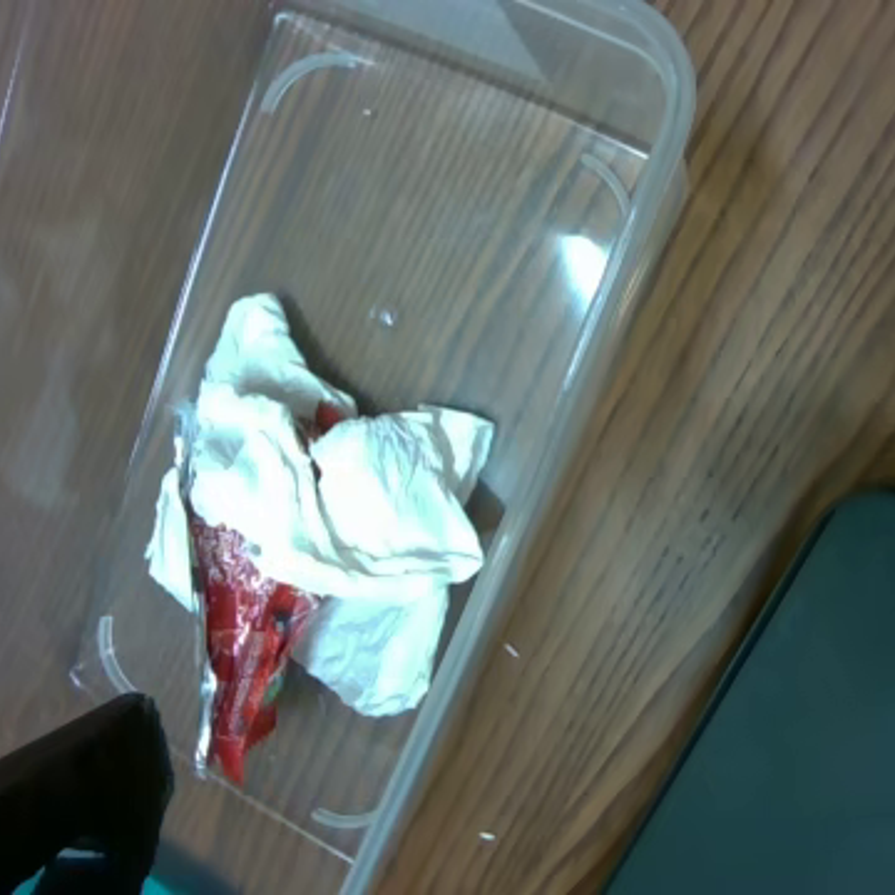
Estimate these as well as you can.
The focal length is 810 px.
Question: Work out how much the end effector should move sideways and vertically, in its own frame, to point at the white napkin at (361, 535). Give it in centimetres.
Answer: left 6, down 6

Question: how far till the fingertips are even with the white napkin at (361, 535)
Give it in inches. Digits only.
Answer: 6

